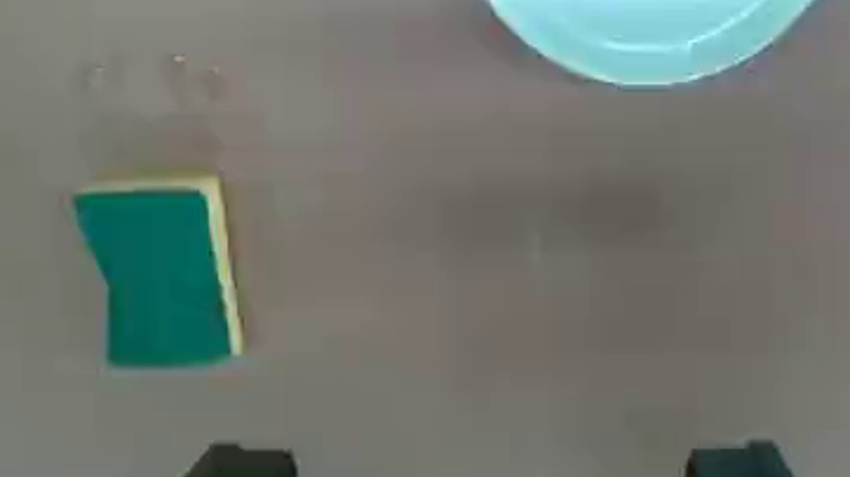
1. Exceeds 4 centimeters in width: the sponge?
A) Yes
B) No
A
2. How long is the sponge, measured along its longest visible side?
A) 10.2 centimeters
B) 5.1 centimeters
A
